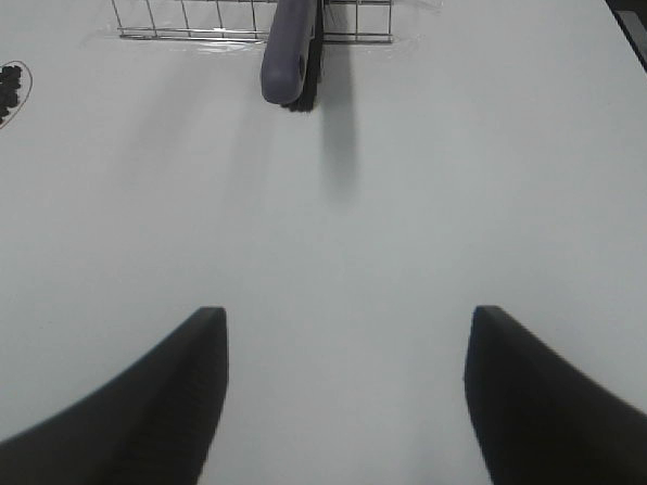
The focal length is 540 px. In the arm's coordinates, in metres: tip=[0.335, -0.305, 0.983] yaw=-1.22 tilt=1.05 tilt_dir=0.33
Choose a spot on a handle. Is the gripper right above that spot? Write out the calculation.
Handle: at (283, 69)
Spot straight below the gripper: below the picture
Offset right in the picture ≈ -0.033 m
Offset up in the picture ≈ 0.237 m
Picture right, in the arm's axes = (cos(yaw), sin(yaw)) = (cos(-1.22), sin(-1.22)) = (0.344, -0.939)
Picture up, in the arm's axes = (-sin(yaw), cos(yaw)) = (0.939, 0.344)
Move = offset right · picture right + offset up · picture up = -0.033 · (0.344, -0.939) + 0.237 · (0.939, 0.344) = (0.211, 0.113) m
Target = tip + move = (0.335, -0.305) + (0.211, 0.113) = (0.546, -0.192) m
Length of the move = √(0.211² + 0.113²) = 0.239 m
Lined up (within 0.02 m)? 0.239 ≥ 0.02, so no
